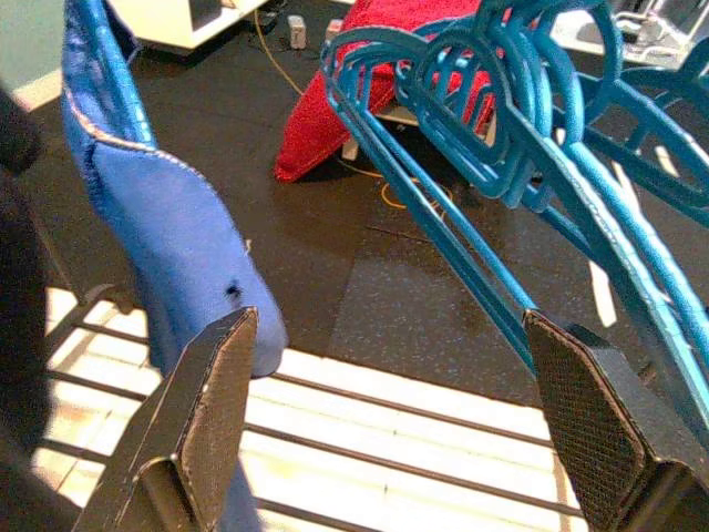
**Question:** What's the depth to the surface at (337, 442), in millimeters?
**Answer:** 839

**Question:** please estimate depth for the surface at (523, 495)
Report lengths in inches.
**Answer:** 31.9

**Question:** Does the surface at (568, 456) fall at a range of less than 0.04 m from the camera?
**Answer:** No.

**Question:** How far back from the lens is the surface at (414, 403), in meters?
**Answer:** 0.904

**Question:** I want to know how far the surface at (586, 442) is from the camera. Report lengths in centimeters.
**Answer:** 8.0

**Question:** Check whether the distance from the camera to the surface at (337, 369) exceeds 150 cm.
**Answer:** No.

